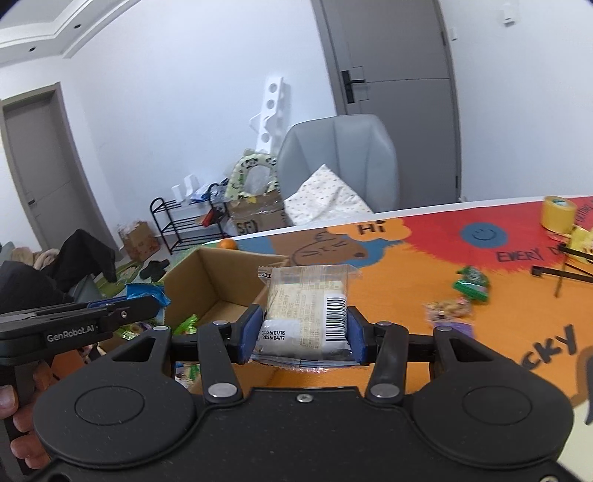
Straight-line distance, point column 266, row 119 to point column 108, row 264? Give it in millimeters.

About 1370 mm.

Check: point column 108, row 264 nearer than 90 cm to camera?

No.

